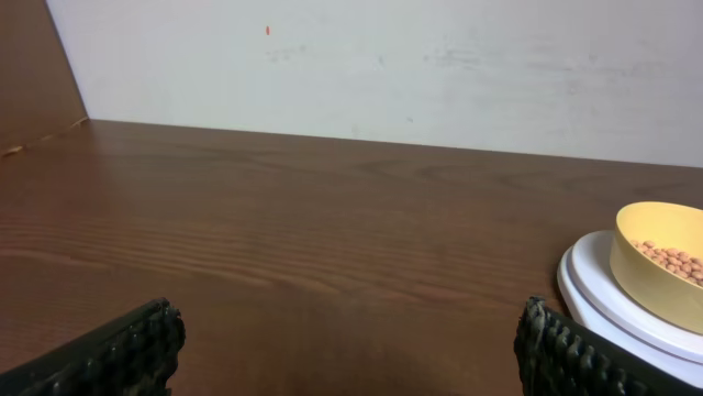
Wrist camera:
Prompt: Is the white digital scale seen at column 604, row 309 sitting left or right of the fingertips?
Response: Right.

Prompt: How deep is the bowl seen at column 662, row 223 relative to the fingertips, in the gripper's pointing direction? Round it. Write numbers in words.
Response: Twenty centimetres.

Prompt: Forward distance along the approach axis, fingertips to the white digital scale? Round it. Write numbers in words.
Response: Fourteen centimetres.

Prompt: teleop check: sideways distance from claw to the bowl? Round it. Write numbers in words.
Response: Right twenty-seven centimetres.

